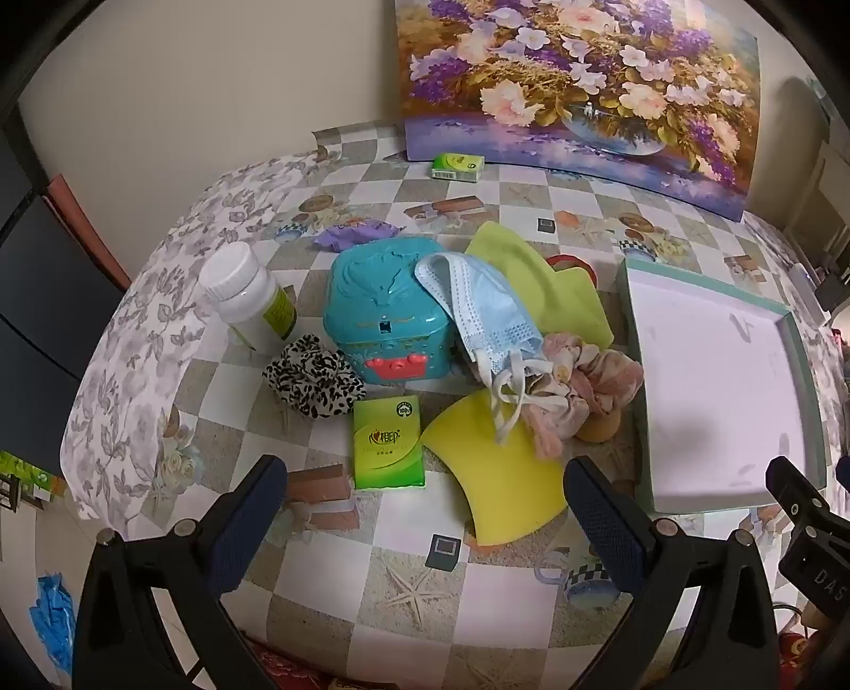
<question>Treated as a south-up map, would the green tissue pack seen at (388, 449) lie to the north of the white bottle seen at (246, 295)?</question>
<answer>yes</answer>
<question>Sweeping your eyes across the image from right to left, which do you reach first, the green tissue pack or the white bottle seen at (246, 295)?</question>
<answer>the green tissue pack</answer>
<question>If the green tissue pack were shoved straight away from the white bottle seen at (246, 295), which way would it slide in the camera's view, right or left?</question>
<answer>right</answer>
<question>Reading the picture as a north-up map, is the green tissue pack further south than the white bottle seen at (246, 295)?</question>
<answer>yes</answer>
